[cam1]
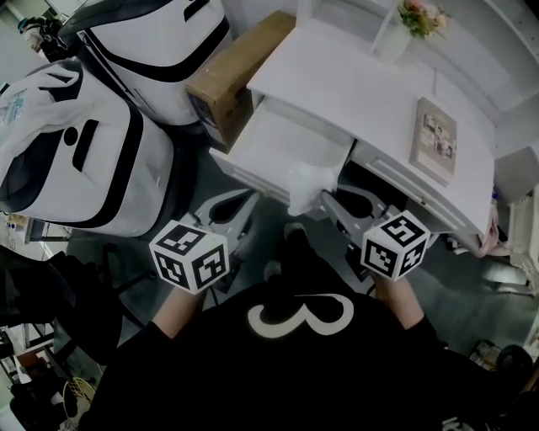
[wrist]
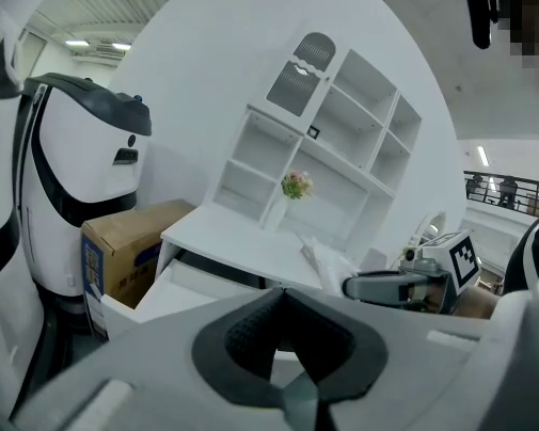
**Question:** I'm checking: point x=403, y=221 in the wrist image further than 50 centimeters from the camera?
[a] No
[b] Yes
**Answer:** b

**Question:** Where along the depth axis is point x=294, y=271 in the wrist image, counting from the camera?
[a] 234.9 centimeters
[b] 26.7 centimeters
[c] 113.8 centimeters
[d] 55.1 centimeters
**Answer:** d

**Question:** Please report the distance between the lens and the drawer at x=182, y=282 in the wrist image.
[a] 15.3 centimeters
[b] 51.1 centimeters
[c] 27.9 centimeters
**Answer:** b

